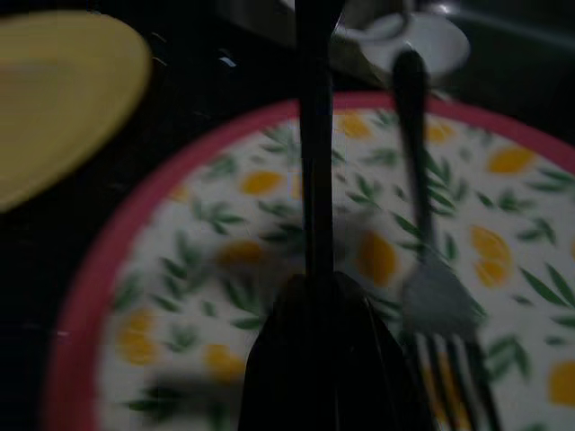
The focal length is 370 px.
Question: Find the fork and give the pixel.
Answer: 431,296

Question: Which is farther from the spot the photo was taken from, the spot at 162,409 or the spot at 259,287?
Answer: It would be the spot at 259,287.

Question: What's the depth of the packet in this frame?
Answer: I don't see any packet in this image.

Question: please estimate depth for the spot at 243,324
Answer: Approximately 132 mm.

